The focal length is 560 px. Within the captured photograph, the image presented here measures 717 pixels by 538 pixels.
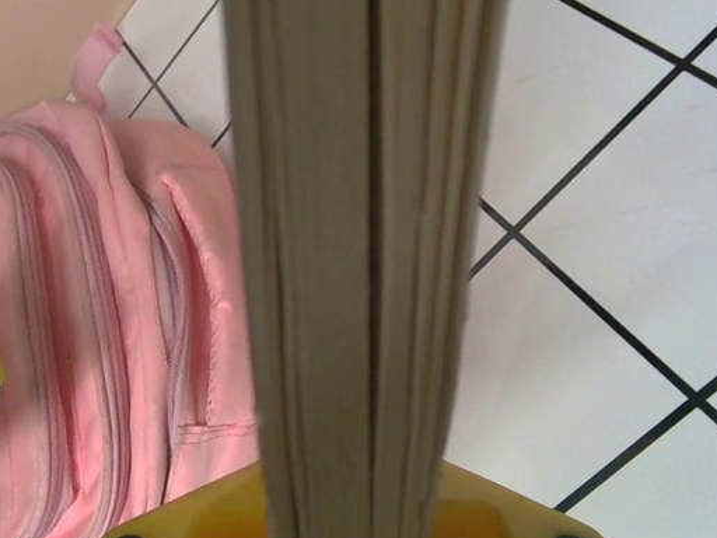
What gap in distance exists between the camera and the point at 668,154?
239 mm

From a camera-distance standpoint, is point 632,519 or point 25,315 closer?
point 632,519

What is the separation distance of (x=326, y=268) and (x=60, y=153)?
11.91 inches

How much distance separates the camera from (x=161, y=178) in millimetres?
283

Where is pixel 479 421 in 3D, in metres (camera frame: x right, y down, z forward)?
(0.054, 0.068, 0.250)

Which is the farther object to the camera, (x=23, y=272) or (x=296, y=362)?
(x=23, y=272)

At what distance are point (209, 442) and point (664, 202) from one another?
9.01 inches

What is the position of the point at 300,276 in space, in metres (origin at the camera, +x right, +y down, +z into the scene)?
(-0.005, 0.001, 0.050)

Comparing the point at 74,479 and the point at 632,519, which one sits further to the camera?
the point at 74,479

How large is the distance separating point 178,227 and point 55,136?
0.339ft

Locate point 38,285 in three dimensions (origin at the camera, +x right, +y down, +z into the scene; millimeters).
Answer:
(-156, 8, 261)

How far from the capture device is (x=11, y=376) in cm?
25.3

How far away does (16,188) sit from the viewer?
289 millimetres

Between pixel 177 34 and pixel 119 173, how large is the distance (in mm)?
203

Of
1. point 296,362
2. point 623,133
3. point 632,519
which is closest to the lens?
point 296,362

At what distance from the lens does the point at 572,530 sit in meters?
0.06

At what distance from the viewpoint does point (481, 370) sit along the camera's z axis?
25.6cm

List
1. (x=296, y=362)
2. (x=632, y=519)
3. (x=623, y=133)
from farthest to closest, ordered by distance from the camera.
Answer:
(x=623, y=133) → (x=632, y=519) → (x=296, y=362)

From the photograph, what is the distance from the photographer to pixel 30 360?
254 millimetres

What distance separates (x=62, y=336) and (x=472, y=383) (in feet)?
0.65

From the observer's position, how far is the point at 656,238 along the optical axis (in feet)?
0.77

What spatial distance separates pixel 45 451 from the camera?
0.25m

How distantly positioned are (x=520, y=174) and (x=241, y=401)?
0.17 meters
